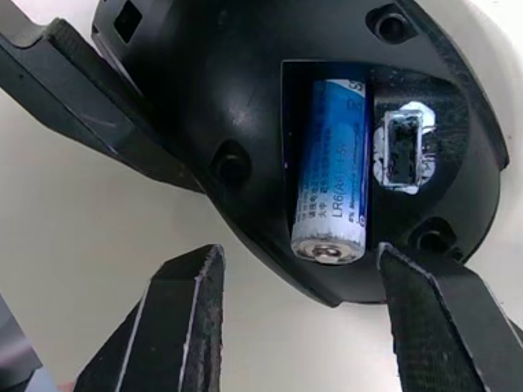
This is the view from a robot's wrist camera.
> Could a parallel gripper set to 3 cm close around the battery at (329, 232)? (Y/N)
Y
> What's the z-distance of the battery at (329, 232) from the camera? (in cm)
10.0
